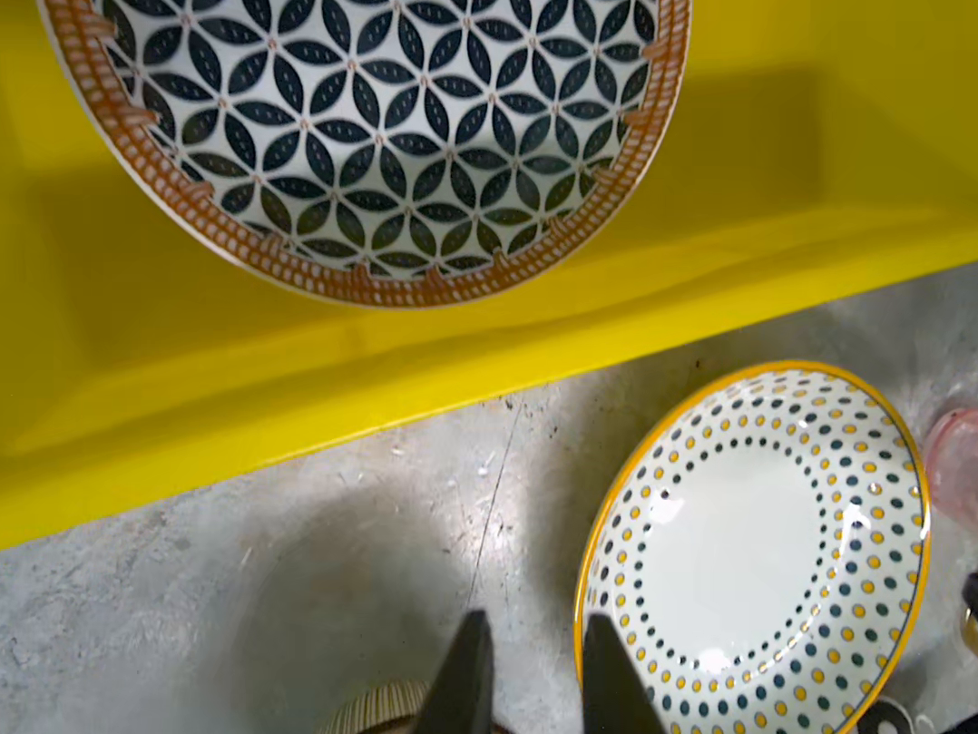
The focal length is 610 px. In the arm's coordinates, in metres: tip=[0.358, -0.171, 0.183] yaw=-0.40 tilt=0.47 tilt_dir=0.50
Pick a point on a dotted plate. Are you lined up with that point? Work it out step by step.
Dotted plate: at (756, 556)
Spot straight below the gripper: (401, 377)
Error right in the picture ≈ 0.181 m
Error up in the picture ≈ -0.103 m
Picture right, in the arm's axes = (cos(yaw), sin(yaw)) = (cos(-0.40), sin(-0.40)) = (0.921, -0.389)
Picture up, in the arm's axes = (-sin(yaw), cos(yaw)) = (0.389, 0.921)
Move = error right * picture right + error up * picture up = 0.181 * (0.921, -0.389) + (-0.103) * (0.389, 0.921) = (0.127, -0.165) m
New position = tip + move = (0.358, -0.171) + (0.127, -0.165) = (0.485, -0.336) m
Distance to move = sqrt(0.127^2 + (-0.165)^2) = 0.208 m
Lined up (within 0.02 m)? 0.208 >= 0.02, so no
